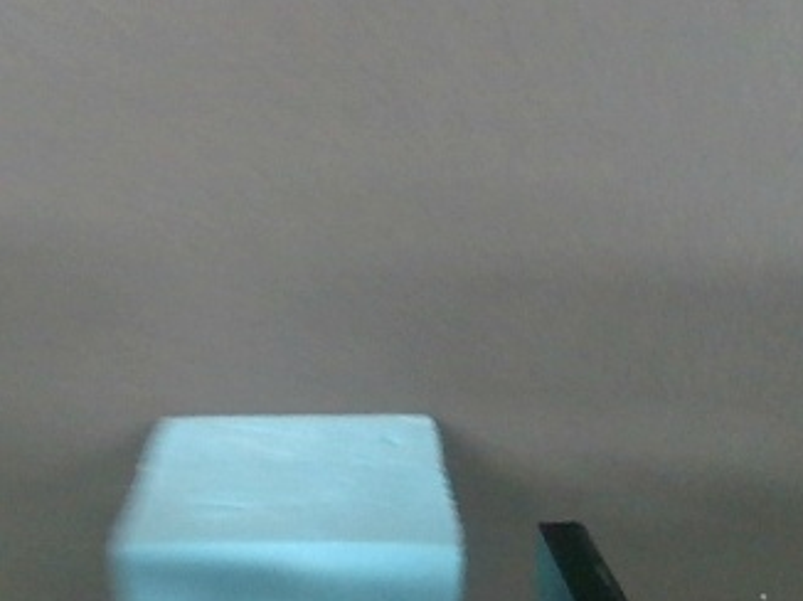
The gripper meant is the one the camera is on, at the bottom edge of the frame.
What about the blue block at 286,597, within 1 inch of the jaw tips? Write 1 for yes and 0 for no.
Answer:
1
